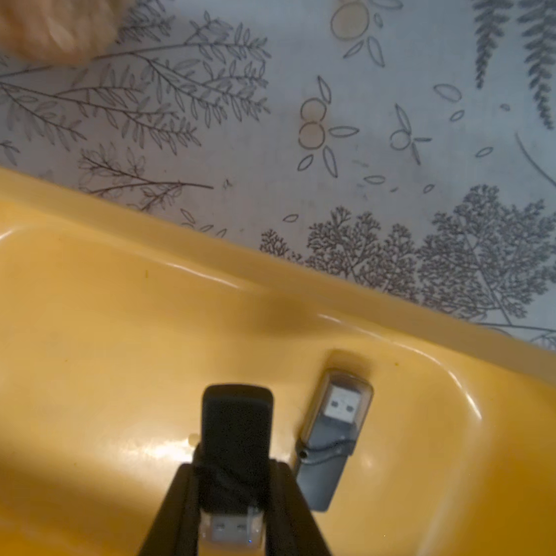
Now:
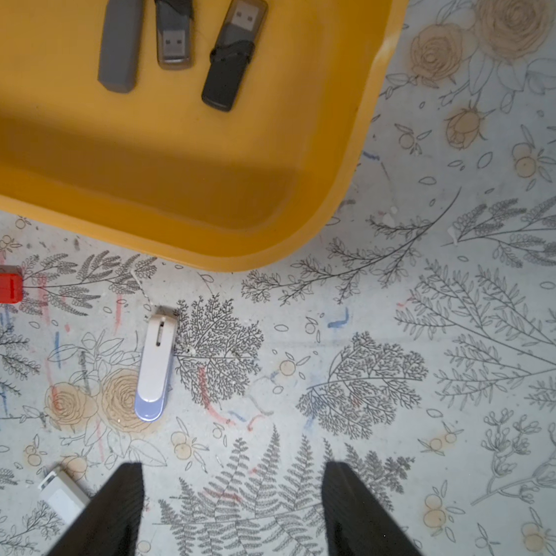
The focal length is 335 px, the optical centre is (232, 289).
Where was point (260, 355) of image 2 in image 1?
out of view
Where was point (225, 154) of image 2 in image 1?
hidden
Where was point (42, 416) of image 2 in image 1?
out of view
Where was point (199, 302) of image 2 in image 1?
out of view
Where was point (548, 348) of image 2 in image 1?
out of view
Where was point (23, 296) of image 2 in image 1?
out of view
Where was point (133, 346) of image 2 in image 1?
out of view
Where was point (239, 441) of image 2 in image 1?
out of view
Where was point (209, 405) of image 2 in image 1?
out of view
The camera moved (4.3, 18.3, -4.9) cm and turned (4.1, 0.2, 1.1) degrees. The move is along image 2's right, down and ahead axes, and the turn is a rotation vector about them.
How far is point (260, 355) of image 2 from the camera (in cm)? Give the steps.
In image 1: out of view, so can't triangulate
Estimated depth ≈ 20.0 cm
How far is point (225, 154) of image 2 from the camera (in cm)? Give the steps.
In image 1: hidden, so can't triangulate
Estimated depth ≈ 18.8 cm
